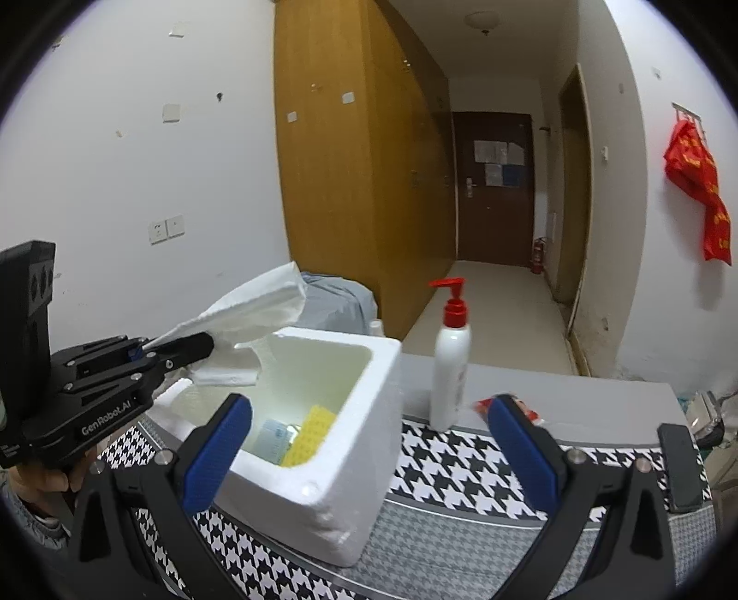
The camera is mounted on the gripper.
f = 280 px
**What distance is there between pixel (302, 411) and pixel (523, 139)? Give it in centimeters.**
About 381.5 cm.

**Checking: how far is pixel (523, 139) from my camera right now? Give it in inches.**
Around 103.4 in.

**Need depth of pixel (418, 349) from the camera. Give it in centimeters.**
Pixel (418, 349) sits about 190.1 cm away.

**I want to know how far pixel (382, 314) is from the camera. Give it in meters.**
The camera is 1.587 m from pixel (382, 314).

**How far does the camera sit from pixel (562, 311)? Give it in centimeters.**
Estimated at 215.9 cm.

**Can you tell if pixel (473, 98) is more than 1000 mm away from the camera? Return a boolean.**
true

